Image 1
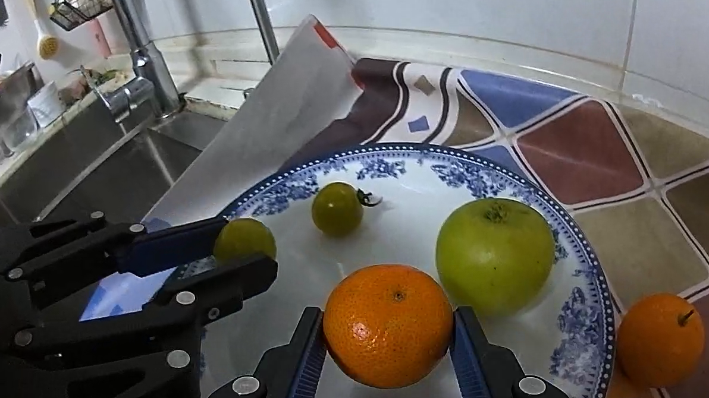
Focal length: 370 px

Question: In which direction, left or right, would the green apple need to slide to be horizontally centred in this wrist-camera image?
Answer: Left.

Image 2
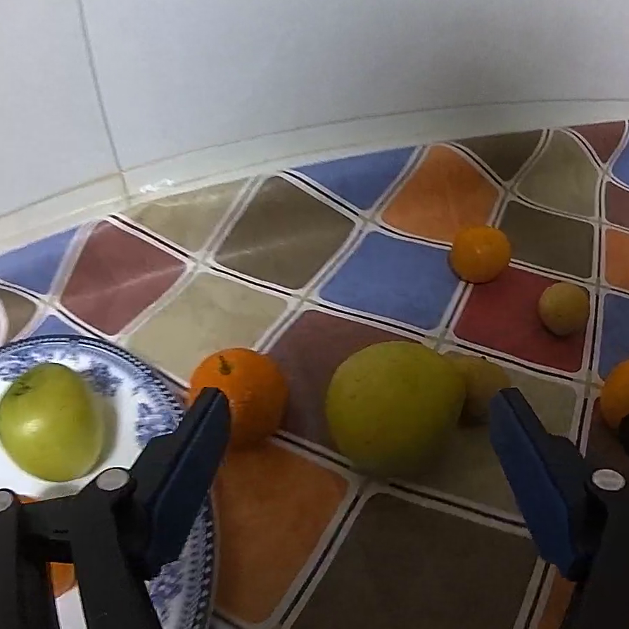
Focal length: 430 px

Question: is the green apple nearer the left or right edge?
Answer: Left.

